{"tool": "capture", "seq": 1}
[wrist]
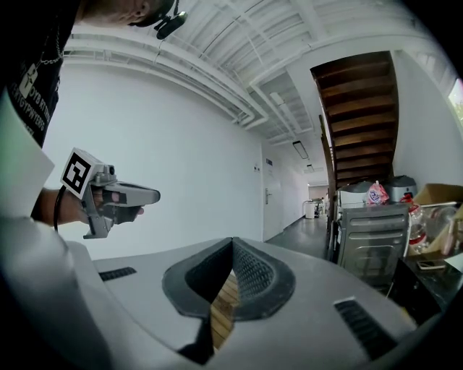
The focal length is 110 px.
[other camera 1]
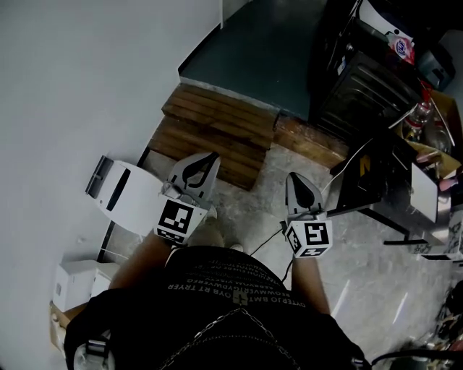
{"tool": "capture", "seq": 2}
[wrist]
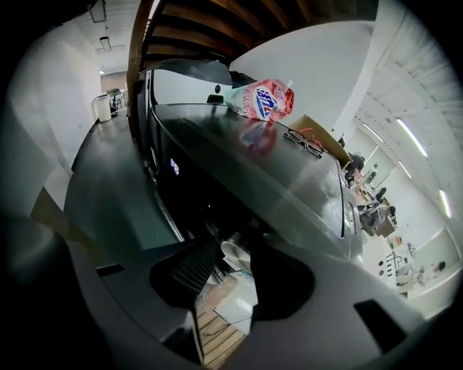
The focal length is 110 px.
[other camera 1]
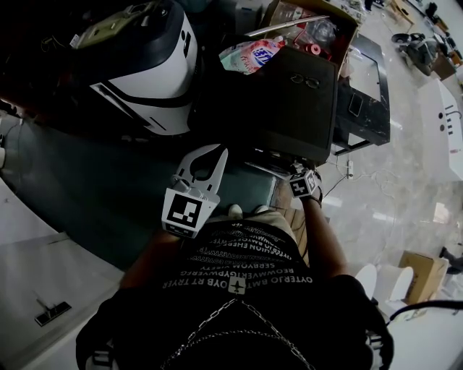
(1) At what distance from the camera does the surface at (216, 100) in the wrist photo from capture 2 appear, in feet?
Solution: About 1.9 feet.
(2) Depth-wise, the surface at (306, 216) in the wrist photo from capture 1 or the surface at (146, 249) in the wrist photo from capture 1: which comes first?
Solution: The surface at (146, 249) in the wrist photo from capture 1.
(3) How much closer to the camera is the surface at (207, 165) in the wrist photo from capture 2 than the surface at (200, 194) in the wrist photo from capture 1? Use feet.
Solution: 3.7 feet.
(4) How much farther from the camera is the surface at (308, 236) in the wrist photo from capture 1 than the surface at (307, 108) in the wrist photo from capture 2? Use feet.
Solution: 4.8 feet.
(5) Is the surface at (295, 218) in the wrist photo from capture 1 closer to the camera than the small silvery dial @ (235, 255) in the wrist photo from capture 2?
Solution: No.
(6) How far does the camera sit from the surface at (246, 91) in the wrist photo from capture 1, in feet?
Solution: About 4.1 feet.
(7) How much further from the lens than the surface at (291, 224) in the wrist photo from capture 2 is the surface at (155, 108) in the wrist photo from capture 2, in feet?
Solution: About 0.6 feet.
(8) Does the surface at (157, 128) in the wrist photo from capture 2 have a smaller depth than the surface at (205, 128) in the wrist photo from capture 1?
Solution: Yes.
